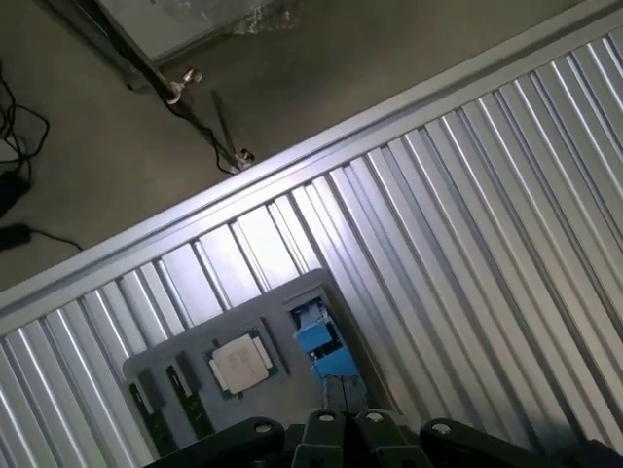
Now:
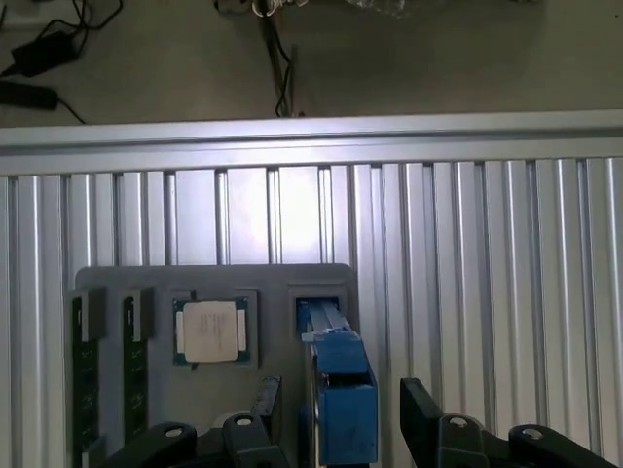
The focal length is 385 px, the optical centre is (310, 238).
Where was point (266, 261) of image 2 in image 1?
[258, 293]
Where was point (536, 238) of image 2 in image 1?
[452, 182]
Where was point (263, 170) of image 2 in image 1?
[225, 226]
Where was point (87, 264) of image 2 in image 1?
[126, 357]
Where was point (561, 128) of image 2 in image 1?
[432, 92]
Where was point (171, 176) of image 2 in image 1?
[160, 262]
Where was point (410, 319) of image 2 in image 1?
[385, 286]
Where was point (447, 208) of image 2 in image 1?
[375, 190]
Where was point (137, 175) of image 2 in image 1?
[133, 273]
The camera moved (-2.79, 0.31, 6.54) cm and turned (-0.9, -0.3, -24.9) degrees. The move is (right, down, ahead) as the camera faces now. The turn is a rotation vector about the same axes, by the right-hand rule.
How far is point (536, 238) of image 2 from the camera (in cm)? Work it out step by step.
In image 1: (452, 182)
Lens distortion: small
Without the rotation = (452, 182) rotated by (0.9, 0.3, 24.9) degrees = (466, 242)
Parallax in x = 466 - 536 = -70 px
Pixels from centre = 466 - 310 = 156 px
Depth = (focal length * move right - pixels from centre * move ahead) / parallax = (385 * (-2.79) - 156 * 6.54) / (-70) = (-1074.15 - 1020.24) / (-70) = -2094.39 / (-70) = 29.9 cm
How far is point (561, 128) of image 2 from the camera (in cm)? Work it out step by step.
In image 1: (432, 92)
Lens distortion: small
Without the rotation = (432, 92) rotated by (0.9, 0.3, 24.9) degrees = (487, 151)
Parallax in x = 487 - 561 = -74 px
Pixels from centre = 487 - 310 = 177 px
Depth = (focal length * move right - pixels from centre * move ahead) / parallax = (385 * (-2.79) - 177 * 6.54) / (-74) = (-1074.15 - 1157.58) / (-74) = -2231.73 / (-74) = 30.2 cm
